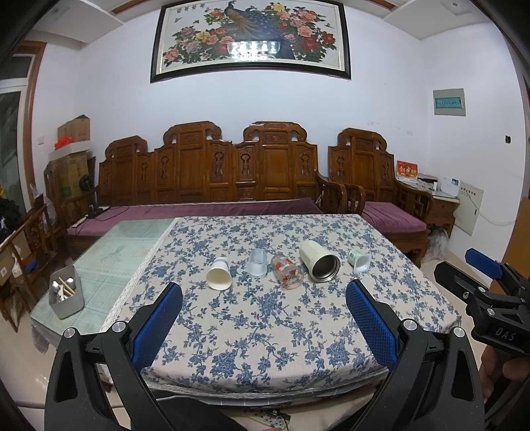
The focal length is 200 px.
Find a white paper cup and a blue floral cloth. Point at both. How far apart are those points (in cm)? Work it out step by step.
White paper cup: at (218, 277), depth ≈ 52.0 cm
Blue floral cloth: at (252, 340), depth ≈ 38.0 cm
Gap in the image plane ≈ 14.3 cm
Depth gap = 52.0 - 38.0 = 14.0 cm
Total distance = √(gap in the image plane² + depth gap²) = √(14.3² + 14.0²) = 20.0 cm
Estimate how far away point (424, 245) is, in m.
1.23
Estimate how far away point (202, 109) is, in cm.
146.5
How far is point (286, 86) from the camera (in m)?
1.42
